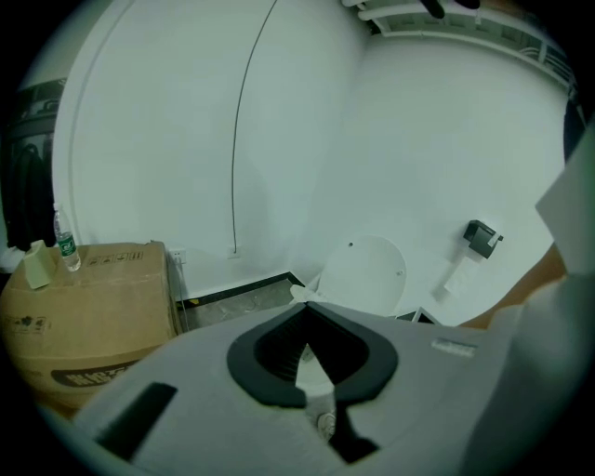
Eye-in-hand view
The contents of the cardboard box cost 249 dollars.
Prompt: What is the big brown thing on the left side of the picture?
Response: A cardboard box

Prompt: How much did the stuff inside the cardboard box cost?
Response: 249 dollars

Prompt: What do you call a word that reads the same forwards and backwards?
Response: A word that reads the same in both directions is called a palindrome.

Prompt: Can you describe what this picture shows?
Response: A fisheye view of a white-walled room shows a white toilet with its lid raised, a toilet paper holder on the wall, and a cardboard box with a bottle on it at the left, with part of a gripper in the foreground.

Prompt: So how far away from us is pixel (427,197) in this picture? No need to be exact.
Response: Approximately 605 millimeters

Prompt: Let me know the depth of the lid seen at (366,274). No need to be exact.
Response: Approximately 589 millimeters

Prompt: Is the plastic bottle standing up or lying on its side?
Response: Standing upright

